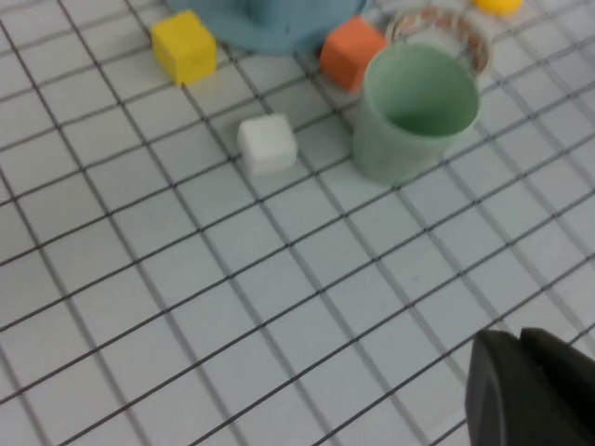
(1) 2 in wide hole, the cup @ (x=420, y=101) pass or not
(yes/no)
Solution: no
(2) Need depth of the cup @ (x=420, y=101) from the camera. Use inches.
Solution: roughly 17.0 in
